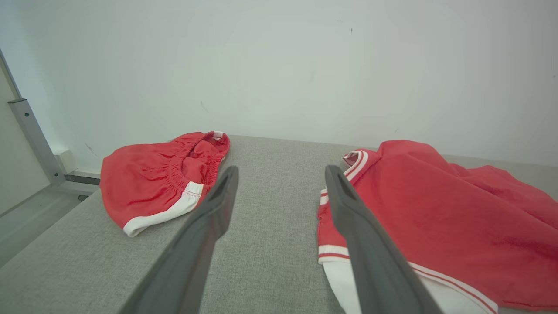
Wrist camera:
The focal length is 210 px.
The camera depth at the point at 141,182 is 28 cm.
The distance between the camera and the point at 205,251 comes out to 7 cm.
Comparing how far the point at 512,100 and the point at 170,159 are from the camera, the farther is the point at 512,100.
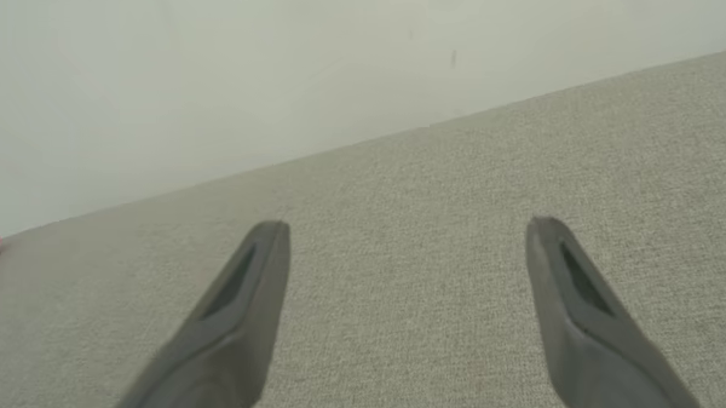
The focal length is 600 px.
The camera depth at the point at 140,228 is 49 cm.
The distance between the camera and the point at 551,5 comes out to 56 cm.
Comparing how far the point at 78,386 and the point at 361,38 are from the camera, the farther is the point at 361,38.
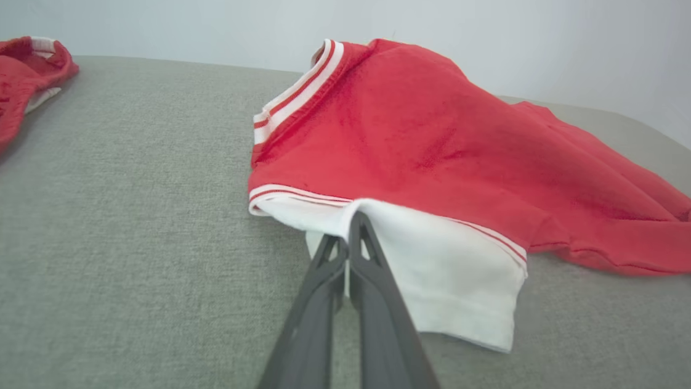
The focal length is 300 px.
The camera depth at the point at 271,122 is 21 cm.
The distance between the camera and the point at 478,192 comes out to 22 cm.
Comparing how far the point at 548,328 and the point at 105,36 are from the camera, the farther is the point at 105,36.
